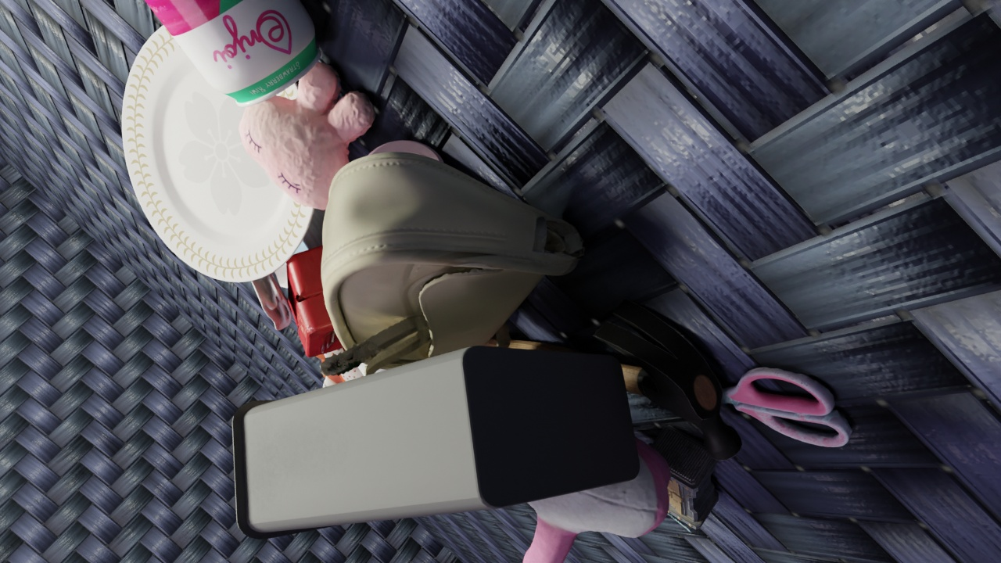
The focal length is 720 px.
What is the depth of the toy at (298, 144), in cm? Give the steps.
Edges: (362, 93), (282, 189)
Real span ≈ 10.0 cm
Span in the image = sqrt((362 - 282)^2 + (189 - 93)^2) = 125 px
Distance = focal length * real span / span in the image = 720 * 10.0 / 125 = 57.6 cm
